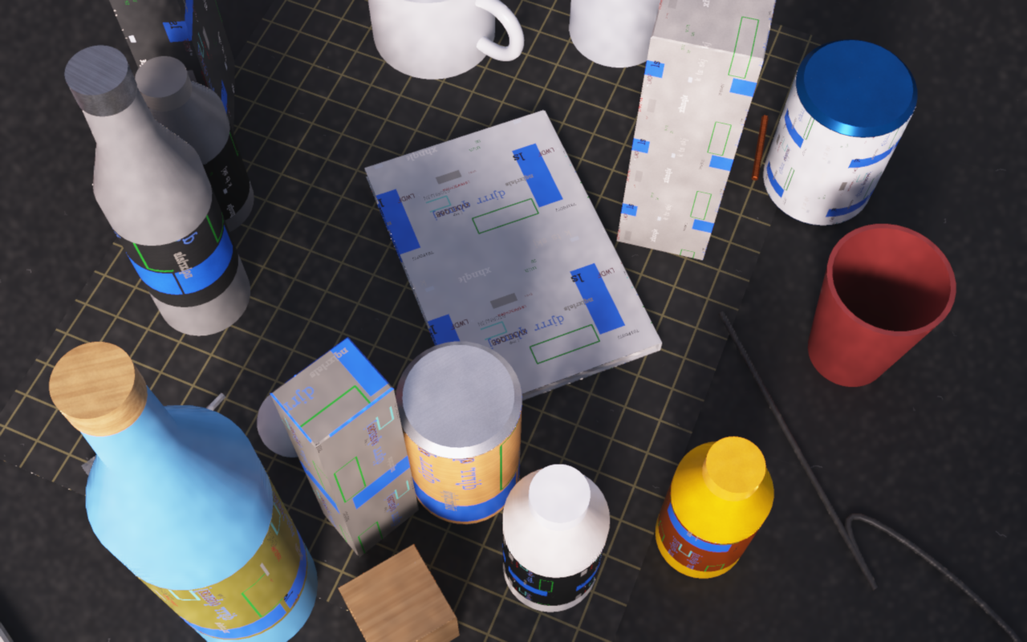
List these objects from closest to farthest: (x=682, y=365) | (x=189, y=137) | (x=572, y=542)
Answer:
(x=572, y=542), (x=189, y=137), (x=682, y=365)

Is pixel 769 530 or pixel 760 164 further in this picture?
pixel 760 164

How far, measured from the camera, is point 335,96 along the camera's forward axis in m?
0.85

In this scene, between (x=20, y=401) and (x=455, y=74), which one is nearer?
(x=20, y=401)

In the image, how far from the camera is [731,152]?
681mm

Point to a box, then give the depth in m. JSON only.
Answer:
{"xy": [691, 119], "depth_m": 0.663}

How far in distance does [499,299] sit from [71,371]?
0.37 meters

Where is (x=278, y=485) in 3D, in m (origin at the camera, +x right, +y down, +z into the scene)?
(-0.143, 0.100, 0.719)

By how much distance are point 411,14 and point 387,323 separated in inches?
8.28

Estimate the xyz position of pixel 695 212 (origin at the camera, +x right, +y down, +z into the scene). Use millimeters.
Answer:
(114, -68, 743)

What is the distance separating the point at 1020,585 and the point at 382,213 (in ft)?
1.51

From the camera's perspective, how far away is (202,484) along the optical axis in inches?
19.36

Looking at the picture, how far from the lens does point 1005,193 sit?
0.82 meters

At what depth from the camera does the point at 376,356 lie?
2.488 ft

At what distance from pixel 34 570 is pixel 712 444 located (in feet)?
1.31

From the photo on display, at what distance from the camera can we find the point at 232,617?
59.6 cm

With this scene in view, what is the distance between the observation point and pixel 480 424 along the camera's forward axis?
0.61 metres

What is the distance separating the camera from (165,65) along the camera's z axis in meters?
0.69
